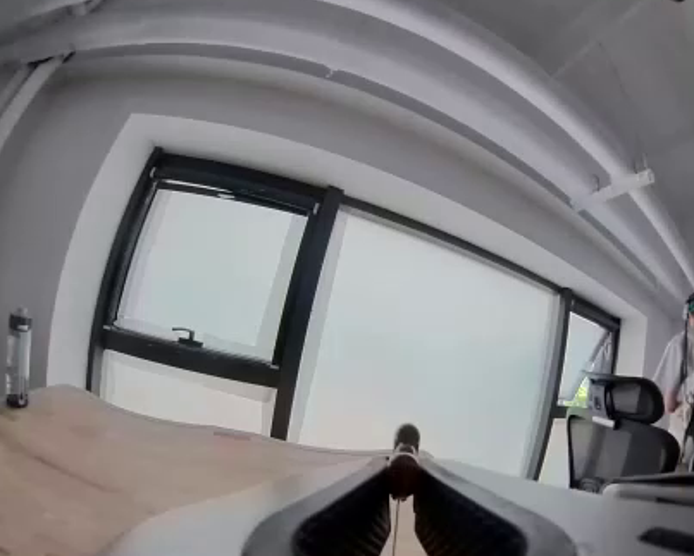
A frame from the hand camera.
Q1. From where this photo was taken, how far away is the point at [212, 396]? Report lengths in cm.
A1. 106.3

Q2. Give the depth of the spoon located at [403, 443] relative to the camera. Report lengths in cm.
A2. 9.6

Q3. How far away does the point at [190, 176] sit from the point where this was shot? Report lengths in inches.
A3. 47.7

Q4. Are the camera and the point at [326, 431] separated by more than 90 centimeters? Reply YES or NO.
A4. YES

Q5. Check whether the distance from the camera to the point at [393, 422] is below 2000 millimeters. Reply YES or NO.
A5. YES

